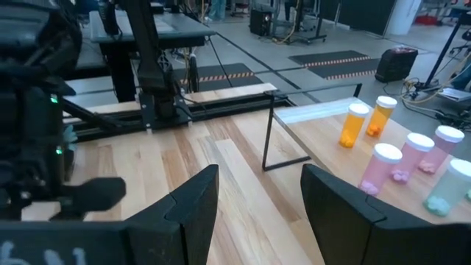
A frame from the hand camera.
**Question:** Looking through the camera, which side of the small orange medicine bottle at (358, 110) does the pink medicine bottle at (449, 136) sit on, right or left?
(A) left (B) right
**Answer:** (B) right

**Question:** Would the right arm have the shorter reach to the pink medicine bottle at (449, 136), if arms stood at the photo's left and right edges?
(A) yes (B) no
**Answer:** (A) yes

